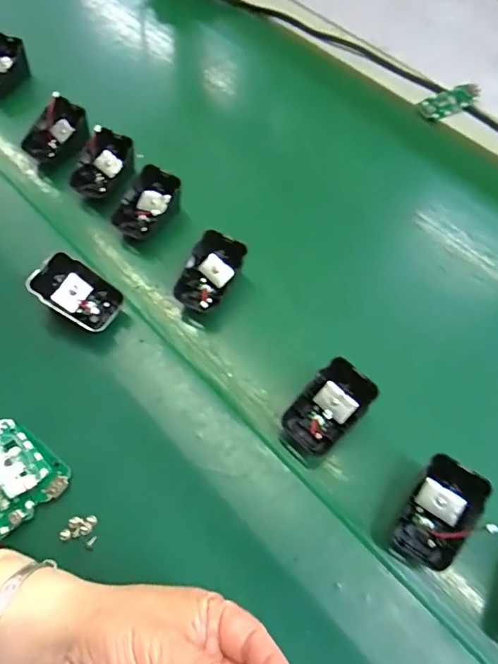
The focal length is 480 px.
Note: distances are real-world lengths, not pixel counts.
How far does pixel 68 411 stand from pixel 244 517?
0.16 m

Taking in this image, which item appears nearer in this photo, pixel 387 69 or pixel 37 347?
pixel 37 347

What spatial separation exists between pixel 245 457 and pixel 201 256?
0.581 feet

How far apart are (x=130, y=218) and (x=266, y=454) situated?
25.2cm

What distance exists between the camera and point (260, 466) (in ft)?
1.18

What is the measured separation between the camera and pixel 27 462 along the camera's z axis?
350mm

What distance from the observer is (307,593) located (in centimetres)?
32.1

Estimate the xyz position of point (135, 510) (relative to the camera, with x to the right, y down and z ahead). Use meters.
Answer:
(-0.081, 0.128, 0.346)

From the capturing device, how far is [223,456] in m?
0.36

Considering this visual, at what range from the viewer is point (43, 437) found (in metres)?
0.37

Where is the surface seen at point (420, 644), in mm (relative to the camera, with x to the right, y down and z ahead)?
(109, 199, 308)

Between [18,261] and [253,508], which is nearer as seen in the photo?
[253,508]

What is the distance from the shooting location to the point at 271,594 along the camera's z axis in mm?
323

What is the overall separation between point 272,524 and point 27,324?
0.852ft

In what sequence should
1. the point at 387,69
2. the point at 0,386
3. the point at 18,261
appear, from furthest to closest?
the point at 387,69 > the point at 18,261 > the point at 0,386

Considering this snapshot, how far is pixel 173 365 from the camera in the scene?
0.40 metres

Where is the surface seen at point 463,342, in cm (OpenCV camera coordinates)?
(37.4, 1.9, 84.4)

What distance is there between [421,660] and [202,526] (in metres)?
0.16

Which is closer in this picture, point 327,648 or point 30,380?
point 327,648

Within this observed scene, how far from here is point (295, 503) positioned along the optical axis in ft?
1.14

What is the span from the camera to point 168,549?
0.34 m

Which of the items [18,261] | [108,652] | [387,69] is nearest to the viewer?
[108,652]

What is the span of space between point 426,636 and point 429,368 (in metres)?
0.61
